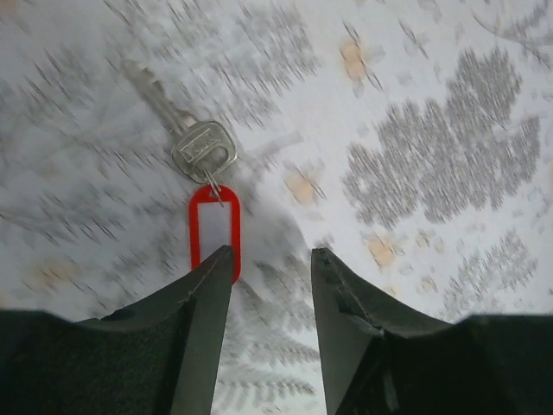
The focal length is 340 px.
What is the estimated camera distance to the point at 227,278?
14.0 centimetres

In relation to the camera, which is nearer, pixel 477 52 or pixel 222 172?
pixel 222 172

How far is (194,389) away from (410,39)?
169 mm

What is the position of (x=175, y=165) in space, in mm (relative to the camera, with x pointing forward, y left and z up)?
(137, 42, 19)

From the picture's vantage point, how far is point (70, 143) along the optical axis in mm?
124

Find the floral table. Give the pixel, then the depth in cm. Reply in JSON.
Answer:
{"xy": [432, 156], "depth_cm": 17.6}

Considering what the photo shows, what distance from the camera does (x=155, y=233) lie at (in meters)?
0.140

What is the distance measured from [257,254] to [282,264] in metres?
0.013

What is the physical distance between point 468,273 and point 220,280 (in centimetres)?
15.9

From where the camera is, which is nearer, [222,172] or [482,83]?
[222,172]

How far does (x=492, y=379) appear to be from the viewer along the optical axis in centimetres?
3.4

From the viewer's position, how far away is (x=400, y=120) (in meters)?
0.166

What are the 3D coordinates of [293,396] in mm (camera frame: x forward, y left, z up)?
(181, -8, -100)

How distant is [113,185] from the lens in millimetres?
132

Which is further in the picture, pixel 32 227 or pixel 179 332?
pixel 32 227

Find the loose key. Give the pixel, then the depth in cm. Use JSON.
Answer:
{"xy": [203, 151], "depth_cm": 13.9}

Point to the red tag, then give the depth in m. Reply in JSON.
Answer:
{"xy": [213, 226], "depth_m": 0.148}

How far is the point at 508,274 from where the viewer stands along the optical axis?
0.215m

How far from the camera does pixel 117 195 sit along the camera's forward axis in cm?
13.3

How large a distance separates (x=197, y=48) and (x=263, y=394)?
0.167m
